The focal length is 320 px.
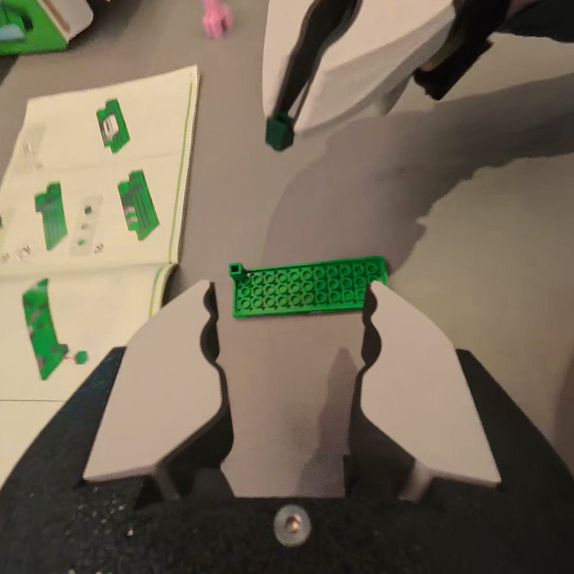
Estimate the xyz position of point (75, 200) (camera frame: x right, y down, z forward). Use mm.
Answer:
(-174, -70, 267)

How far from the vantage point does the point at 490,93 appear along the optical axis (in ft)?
0.801

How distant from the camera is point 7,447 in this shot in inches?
7.51

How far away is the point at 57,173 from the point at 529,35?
1.147 ft

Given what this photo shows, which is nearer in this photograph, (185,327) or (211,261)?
(185,327)

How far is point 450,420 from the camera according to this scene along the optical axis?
0.069 meters

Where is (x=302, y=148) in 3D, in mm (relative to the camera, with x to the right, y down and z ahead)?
(12, -106, 253)

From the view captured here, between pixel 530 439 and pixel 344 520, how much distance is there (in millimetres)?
46

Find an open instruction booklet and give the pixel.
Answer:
(75, 213)

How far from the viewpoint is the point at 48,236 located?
0.255m

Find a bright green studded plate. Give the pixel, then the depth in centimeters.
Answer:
(307, 289), 20.0 centimeters

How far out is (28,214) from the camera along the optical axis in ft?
0.884

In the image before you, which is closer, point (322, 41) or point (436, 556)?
point (436, 556)

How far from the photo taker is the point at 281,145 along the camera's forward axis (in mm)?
120

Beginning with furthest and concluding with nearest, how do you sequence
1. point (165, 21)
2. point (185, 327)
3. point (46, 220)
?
point (165, 21) > point (46, 220) > point (185, 327)

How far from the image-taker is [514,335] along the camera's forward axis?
174mm

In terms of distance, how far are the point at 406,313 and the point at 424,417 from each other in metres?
0.043

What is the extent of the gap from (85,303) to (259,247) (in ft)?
0.395

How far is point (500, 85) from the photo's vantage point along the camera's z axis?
0.805 ft

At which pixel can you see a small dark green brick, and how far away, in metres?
[280,131], 0.116 metres
